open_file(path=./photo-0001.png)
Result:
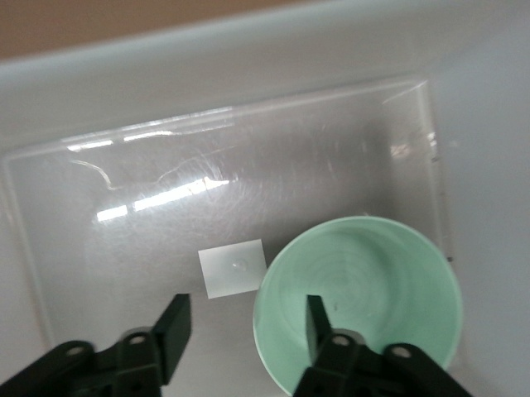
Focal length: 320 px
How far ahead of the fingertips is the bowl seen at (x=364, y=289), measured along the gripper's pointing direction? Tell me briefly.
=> 6.8 cm along the approach axis.
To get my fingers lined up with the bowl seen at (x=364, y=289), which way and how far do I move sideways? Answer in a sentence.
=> It's 8.1 cm right.
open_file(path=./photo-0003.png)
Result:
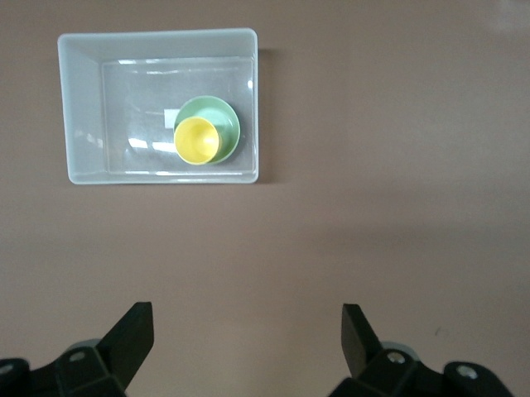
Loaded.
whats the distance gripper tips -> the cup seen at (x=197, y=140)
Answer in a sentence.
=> The cup seen at (x=197, y=140) is 43.6 cm away.
